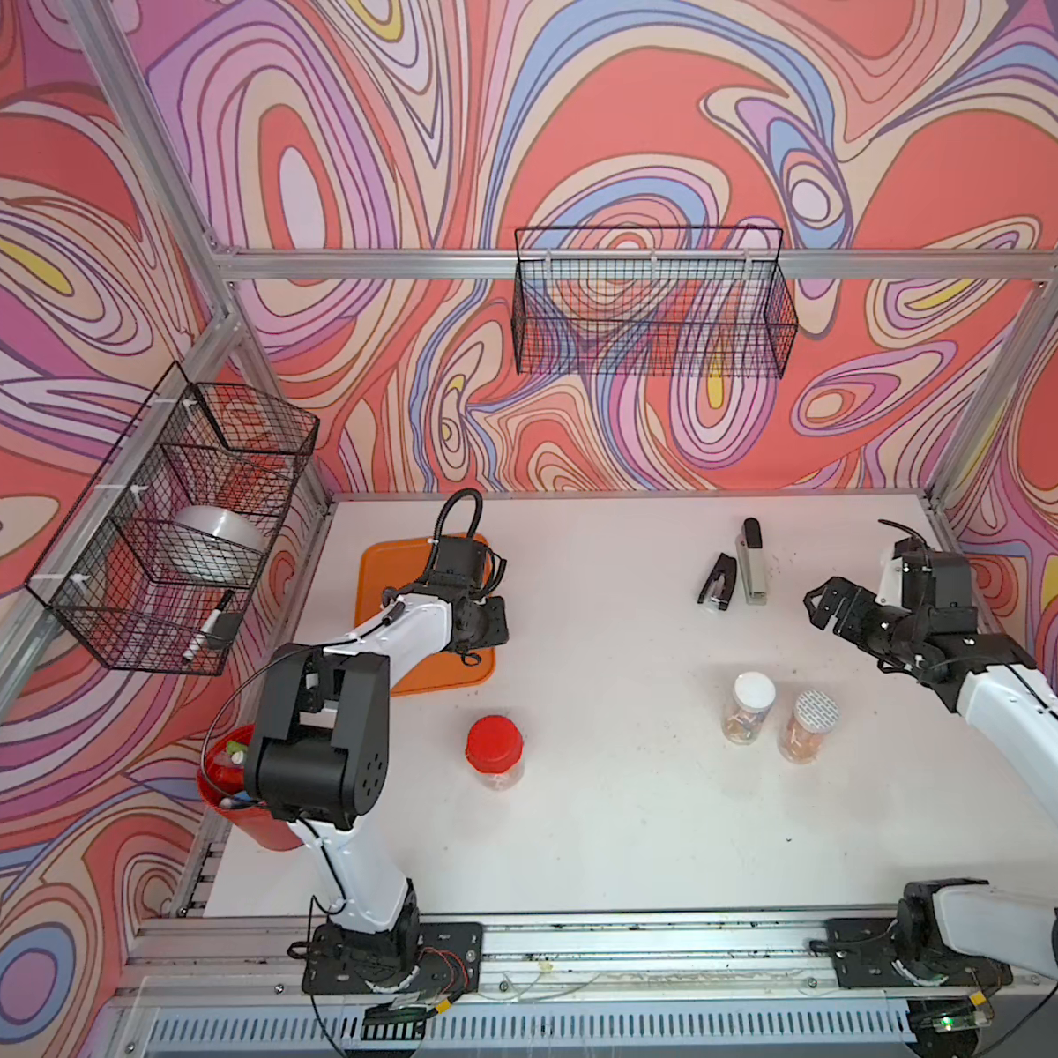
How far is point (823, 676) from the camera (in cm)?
99.3
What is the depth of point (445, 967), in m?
0.74
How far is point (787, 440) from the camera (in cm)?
117.8
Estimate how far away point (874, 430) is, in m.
1.17
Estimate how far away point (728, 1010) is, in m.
0.72
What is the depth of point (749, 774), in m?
0.90
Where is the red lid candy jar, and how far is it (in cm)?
(493, 741), 82.2 cm
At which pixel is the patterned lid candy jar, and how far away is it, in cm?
(815, 712), 82.1 cm
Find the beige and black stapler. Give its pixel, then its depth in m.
(750, 543), 1.092 m
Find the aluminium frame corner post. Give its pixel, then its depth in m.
(1011, 354), 1.018 m
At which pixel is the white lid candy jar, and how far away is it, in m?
(756, 691), 0.843 m
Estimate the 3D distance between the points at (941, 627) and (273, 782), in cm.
62.1
